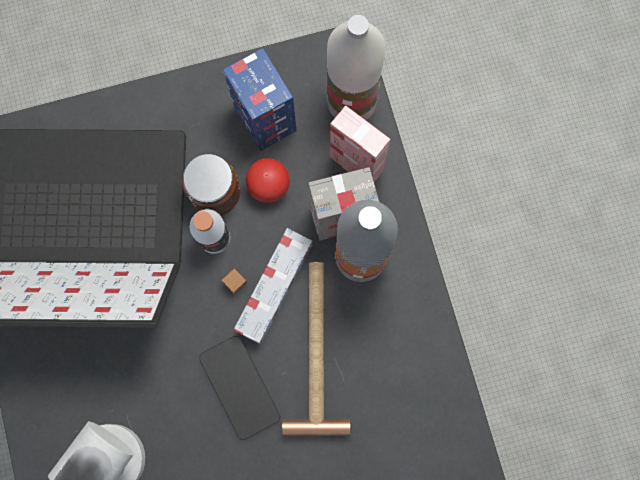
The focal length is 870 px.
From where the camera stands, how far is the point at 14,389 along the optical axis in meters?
1.45

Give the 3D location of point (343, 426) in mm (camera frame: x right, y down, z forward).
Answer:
(38, 303, 1404)

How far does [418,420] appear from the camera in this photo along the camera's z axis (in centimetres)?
143.1

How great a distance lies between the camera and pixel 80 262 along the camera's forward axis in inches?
57.78

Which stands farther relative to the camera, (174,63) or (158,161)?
(174,63)

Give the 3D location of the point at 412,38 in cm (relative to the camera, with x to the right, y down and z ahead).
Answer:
(24.8, -54.1, 232.4)

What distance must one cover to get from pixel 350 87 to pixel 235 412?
0.56 metres

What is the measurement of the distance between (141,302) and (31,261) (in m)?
0.26

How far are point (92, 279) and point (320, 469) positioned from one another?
1.589 feet

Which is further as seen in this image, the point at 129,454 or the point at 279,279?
the point at 279,279

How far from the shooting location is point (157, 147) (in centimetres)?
151.1

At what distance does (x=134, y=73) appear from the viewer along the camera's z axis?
2311mm

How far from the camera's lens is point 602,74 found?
230.1cm

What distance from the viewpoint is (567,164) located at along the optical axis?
225.5 cm

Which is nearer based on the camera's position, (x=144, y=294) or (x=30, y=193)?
(x=144, y=294)

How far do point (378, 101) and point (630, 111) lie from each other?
1.04m

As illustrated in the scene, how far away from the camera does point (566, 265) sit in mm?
2205

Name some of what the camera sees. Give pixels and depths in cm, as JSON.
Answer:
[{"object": "laptop", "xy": [89, 226], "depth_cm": 148.5}, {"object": "box", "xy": [338, 198], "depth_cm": 132.3}]
